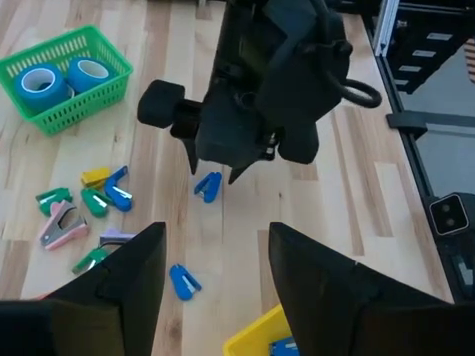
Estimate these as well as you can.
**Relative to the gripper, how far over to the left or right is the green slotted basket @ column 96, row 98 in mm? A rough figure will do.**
left: 136

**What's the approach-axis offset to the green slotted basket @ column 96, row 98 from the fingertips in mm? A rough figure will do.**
346

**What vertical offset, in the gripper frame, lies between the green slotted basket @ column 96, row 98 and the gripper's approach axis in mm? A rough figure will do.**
up: 9

